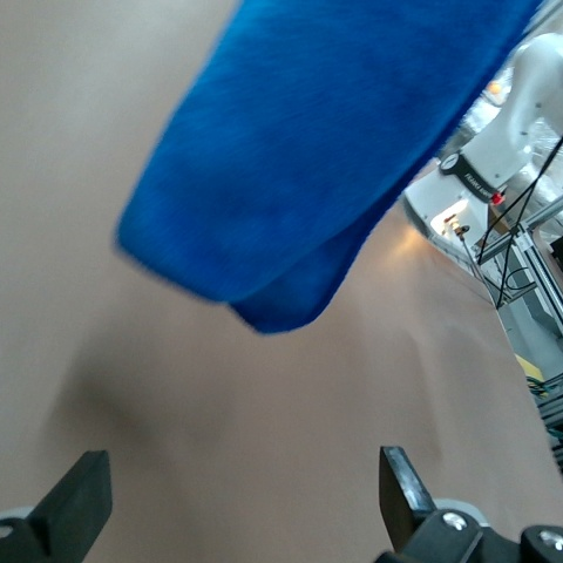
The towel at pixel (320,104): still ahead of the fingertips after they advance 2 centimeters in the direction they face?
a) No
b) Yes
b) Yes
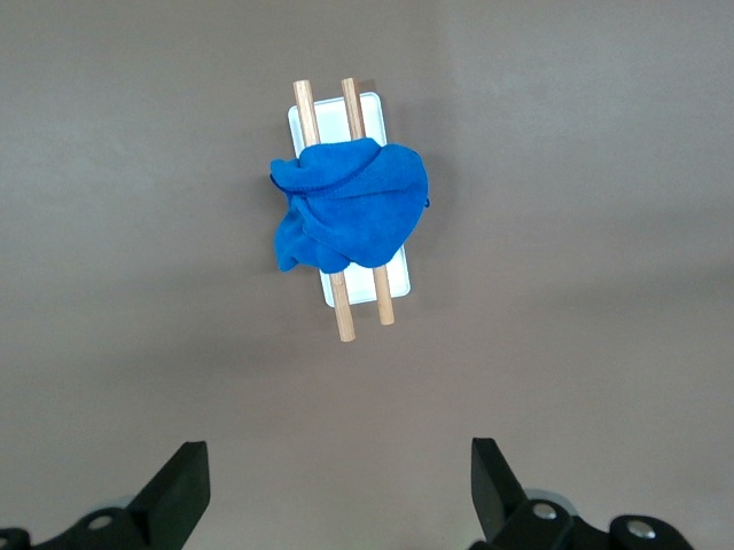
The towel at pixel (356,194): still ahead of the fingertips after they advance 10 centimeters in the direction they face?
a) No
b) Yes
b) Yes
